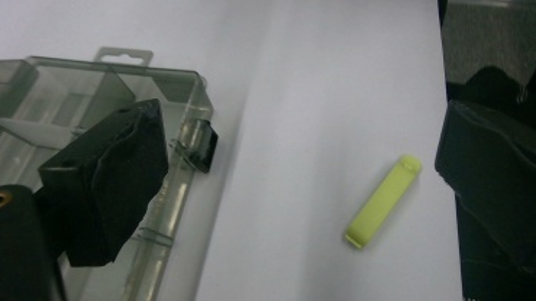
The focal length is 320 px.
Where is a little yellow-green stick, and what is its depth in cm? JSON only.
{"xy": [383, 200], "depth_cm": 18.2}
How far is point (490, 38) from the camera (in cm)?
110.0
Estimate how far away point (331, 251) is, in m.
0.179
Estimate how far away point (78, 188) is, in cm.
6.0
